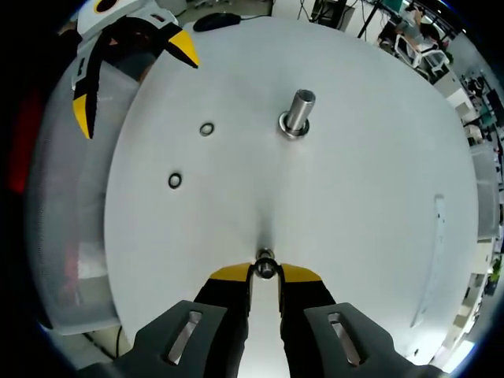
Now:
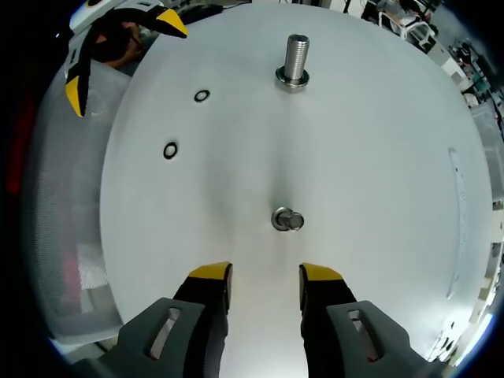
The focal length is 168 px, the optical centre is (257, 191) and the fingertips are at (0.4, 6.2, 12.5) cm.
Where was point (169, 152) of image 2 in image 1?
[173, 182]
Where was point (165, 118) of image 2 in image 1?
[170, 145]
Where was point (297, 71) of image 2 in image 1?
[298, 124]
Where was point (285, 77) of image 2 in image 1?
[286, 126]
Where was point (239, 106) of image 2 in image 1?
[241, 149]
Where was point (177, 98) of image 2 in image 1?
[183, 125]
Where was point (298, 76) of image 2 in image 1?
[299, 127]
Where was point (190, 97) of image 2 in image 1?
[195, 128]
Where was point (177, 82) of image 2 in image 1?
[183, 110]
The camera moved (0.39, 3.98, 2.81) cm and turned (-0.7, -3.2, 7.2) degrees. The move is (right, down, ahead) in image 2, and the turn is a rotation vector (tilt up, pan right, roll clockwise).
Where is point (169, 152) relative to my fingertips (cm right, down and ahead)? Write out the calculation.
Match in image 1: (173, 182)
Lens distortion: too large to triangulate
Depth: about 15.4 cm
Right of the camera: about -9.1 cm
Down from the camera: about -4.1 cm
From the fingertips = (right, down, depth) - fingertips = (-9.1, -4.1, 15.4) - (0.4, 6.2, 12.5) = (-9.5, -10.3, 2.9) cm
Between the fingers? no
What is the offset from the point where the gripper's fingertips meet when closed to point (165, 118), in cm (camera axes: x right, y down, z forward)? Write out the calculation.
Match in image 1: (170, 145)
Lens distortion: too large to triangulate
Depth: about 16.2 cm
Right of the camera: about -10.7 cm
Down from the camera: about -8.6 cm
From the fingertips = (right, down, depth) - fingertips = (-10.7, -8.6, 16.2) - (0.4, 6.2, 12.5) = (-11.1, -14.8, 3.7) cm
Between the fingers? no
